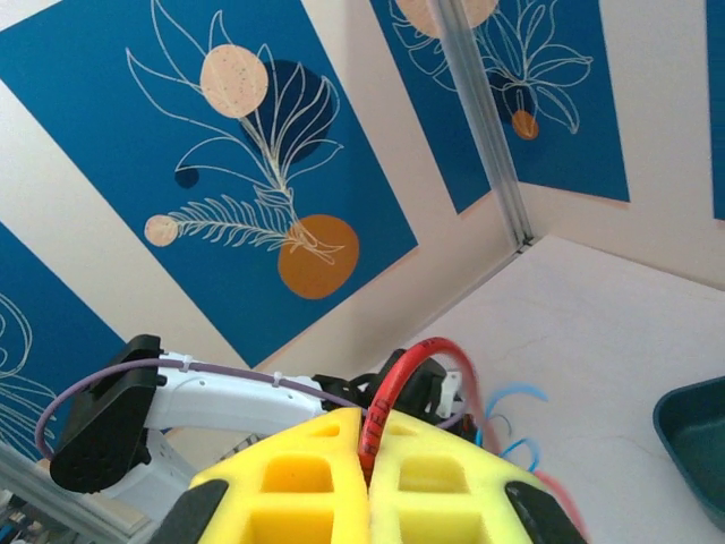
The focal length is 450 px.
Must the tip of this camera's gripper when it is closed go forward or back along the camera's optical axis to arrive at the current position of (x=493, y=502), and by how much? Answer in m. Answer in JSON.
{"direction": "back", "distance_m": 0.035}

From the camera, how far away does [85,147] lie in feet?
2.024

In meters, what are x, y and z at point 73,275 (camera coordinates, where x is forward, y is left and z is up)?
(0.659, 0.429, -0.006)

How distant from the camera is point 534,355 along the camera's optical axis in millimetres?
737

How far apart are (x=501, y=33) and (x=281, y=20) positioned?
0.358m

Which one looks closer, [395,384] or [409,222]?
[395,384]

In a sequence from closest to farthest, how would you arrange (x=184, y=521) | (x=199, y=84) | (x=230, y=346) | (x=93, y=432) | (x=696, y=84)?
(x=184, y=521)
(x=93, y=432)
(x=696, y=84)
(x=199, y=84)
(x=230, y=346)

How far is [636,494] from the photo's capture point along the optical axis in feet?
1.698

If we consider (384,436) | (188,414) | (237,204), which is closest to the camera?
(384,436)

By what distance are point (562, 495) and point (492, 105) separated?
0.670 m

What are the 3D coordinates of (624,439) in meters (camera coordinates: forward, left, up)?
(0.571, -0.342, -0.216)

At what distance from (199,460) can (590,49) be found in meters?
0.955

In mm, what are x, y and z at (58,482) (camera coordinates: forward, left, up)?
(388, 266, -185)

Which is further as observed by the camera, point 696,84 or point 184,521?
point 696,84

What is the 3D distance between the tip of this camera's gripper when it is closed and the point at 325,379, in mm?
444

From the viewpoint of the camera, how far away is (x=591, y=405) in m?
0.625

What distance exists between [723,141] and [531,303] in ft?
1.250

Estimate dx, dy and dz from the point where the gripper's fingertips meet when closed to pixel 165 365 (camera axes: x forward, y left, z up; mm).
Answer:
(325, 185, -55)

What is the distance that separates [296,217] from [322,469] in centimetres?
73.1

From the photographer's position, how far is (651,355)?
64.3cm

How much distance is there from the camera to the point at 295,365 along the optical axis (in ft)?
2.873

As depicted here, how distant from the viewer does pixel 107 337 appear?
707 millimetres

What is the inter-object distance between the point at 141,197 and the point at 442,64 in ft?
1.873

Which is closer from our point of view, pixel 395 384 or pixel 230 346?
pixel 395 384

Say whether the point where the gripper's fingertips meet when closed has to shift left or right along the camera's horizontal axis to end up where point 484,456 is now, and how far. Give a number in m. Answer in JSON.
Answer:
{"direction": "right", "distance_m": 0.018}

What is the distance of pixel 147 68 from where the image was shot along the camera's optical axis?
24.43 inches

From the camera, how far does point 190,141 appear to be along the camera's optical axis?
0.674 m
